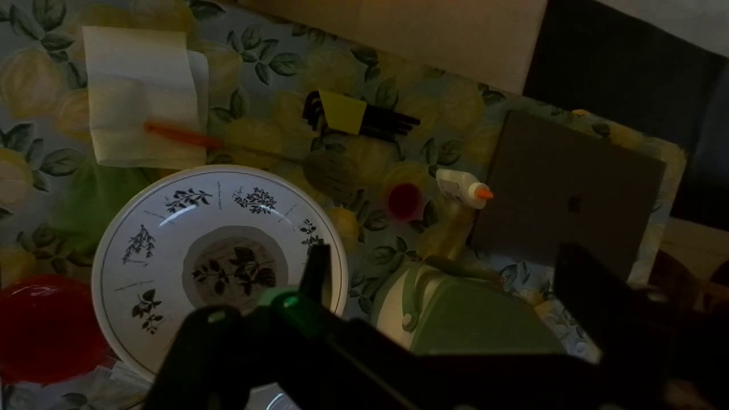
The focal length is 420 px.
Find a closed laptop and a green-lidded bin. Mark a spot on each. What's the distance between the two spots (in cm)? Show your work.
Closed laptop: pixel (570, 193), depth ≈ 77.4 cm
Green-lidded bin: pixel (483, 319), depth ≈ 50.8 cm
Gap in the image plane ≈ 28.4 cm
Depth gap = 77.4 - 50.8 = 26.6 cm
Total distance = sqrt(gap in the image plane^2 + depth gap^2) = sqrt(28.4^2 + 26.6^2) = 38.9 cm
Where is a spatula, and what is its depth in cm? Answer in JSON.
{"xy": [182, 136], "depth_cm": 57.8}
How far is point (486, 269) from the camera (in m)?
0.757
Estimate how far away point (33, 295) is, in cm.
54.3
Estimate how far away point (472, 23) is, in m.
1.507
